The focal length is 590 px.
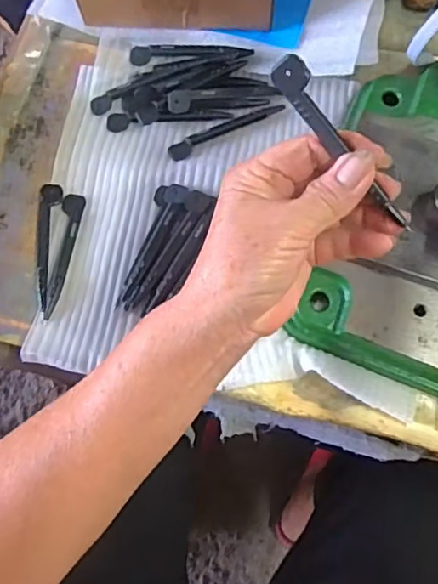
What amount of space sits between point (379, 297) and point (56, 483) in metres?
0.226

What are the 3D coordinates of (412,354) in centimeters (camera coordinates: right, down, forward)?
(12.1, 3.9, 38.0)

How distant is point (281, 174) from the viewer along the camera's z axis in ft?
0.942

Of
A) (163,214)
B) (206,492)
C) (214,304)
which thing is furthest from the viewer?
(206,492)

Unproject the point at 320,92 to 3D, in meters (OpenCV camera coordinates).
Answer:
(0.080, -0.159, 0.462)

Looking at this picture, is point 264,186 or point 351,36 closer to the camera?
point 264,186

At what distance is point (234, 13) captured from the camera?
447 millimetres

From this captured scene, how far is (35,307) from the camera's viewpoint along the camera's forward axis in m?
0.410

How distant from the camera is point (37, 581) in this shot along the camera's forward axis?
290 mm

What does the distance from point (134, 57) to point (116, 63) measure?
0.016m

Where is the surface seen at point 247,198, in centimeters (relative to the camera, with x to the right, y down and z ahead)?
(1.4, -4.5, 28.3)

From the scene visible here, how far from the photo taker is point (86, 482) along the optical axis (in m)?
0.278

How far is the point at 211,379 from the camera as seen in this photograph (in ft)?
0.981

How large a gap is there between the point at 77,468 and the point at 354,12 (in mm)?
382

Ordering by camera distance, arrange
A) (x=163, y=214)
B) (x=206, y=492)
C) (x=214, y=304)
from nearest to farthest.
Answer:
(x=214, y=304)
(x=163, y=214)
(x=206, y=492)

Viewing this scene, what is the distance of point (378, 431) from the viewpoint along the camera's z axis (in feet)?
1.295

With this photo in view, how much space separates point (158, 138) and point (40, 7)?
0.542 feet

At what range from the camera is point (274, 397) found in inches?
15.72

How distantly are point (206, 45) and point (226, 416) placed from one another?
0.289m

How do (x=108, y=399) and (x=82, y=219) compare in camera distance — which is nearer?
(x=108, y=399)

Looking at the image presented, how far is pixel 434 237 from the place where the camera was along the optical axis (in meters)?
0.382

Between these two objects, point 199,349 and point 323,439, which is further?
point 323,439

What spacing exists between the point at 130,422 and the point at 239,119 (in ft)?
0.881
